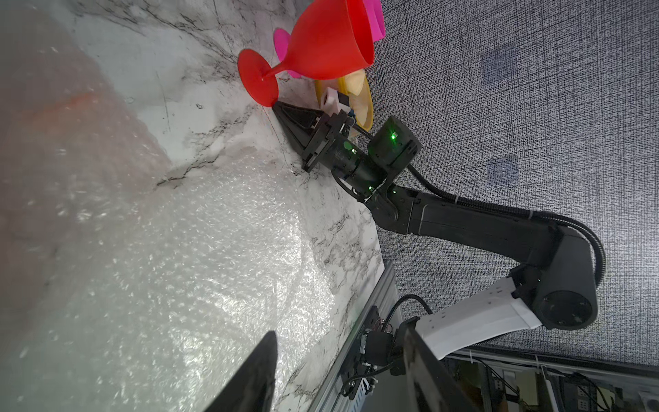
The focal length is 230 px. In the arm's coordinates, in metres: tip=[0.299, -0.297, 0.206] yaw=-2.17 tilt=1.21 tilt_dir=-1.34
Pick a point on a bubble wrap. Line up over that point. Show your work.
Bubble wrap: at (204, 273)
Spot straight below the gripper: (137, 314)
Gap right in the picture ≈ 0.050 m
Gap up in the picture ≈ 0.030 m
Picture right, in the arm's axes = (cos(yaw), sin(yaw)) = (cos(-2.17), sin(-2.17)) = (-0.564, -0.826)
Picture up, in the arm's axes = (-sin(yaw), cos(yaw)) = (0.826, -0.564)
Move = gap right · picture right + gap up · picture up = 0.050 · (-0.564, -0.826) + 0.030 · (0.826, -0.564) = (-0.003, -0.058) m
New position = tip + move = (0.299, -0.297) + (-0.003, -0.058) = (0.296, -0.355) m
Distance to move = √((-0.003)² + (-0.058)²) = 0.058 m
Lined up before moving (within 0.02 m)? 0.058 ≥ 0.02, so no
